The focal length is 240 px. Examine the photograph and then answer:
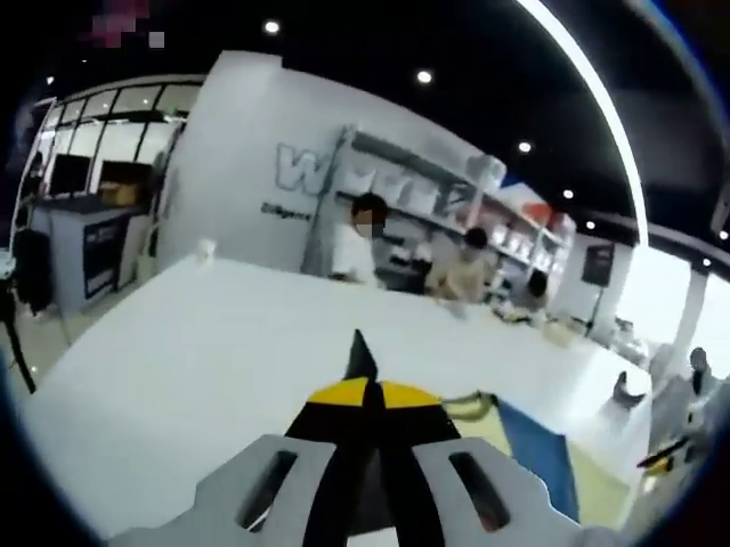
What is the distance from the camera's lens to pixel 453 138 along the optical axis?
114.08 inches

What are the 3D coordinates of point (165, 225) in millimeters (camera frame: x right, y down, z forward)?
(-2144, -510, 1820)

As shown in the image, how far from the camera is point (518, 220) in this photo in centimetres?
310.2

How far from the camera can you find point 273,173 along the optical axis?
225.6 centimetres

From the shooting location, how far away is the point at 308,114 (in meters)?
2.156

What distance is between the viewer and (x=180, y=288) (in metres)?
0.490

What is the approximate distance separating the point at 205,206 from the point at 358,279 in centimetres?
183.7

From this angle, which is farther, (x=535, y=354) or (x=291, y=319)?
(x=535, y=354)

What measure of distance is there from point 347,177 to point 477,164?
1730 mm

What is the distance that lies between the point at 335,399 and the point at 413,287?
234.3 cm

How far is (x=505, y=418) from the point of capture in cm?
35.3

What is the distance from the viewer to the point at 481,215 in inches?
126.70

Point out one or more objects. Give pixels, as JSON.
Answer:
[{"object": "sleeve", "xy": [362, 354]}, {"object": "template", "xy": [599, 484]}]

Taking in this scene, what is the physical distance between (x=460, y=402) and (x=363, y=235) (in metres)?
1.388

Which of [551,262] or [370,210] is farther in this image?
[551,262]

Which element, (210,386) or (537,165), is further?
(537,165)

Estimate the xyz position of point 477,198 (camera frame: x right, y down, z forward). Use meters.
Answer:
(1.202, -0.847, 2.460)

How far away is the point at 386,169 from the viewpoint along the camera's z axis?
2.667 m
